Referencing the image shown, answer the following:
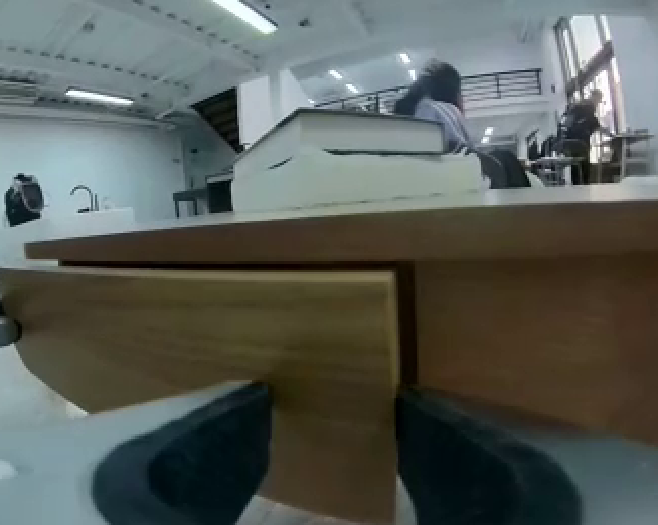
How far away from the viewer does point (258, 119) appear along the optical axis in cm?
491.5

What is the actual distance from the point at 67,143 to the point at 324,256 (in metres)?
6.348

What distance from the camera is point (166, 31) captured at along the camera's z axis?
9.064 feet

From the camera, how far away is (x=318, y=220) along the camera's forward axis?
0.321ft

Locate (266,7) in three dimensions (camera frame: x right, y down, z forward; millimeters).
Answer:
(-772, -3062, 2910)

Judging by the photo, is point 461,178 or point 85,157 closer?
point 461,178

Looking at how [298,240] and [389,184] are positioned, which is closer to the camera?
[298,240]

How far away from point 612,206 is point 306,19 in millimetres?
3920

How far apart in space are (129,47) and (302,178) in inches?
193.28

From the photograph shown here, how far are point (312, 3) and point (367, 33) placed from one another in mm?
928

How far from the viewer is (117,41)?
2.922 m

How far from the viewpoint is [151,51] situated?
338.3cm

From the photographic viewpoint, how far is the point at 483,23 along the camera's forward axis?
3.005m

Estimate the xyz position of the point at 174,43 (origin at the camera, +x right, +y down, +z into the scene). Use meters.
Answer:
(-2.163, -2.980, 3.313)

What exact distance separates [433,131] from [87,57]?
17.215 ft

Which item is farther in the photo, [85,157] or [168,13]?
[85,157]

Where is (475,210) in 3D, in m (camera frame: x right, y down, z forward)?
(0.042, -0.014, 0.080)

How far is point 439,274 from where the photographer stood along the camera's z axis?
0.097 meters

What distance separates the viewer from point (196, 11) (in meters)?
2.749

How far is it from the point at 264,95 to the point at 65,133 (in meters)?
3.625

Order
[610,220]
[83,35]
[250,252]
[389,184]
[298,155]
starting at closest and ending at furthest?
[610,220] → [250,252] → [298,155] → [389,184] → [83,35]

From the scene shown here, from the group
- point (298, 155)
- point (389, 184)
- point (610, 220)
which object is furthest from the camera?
point (389, 184)

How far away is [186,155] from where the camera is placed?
19.833 feet
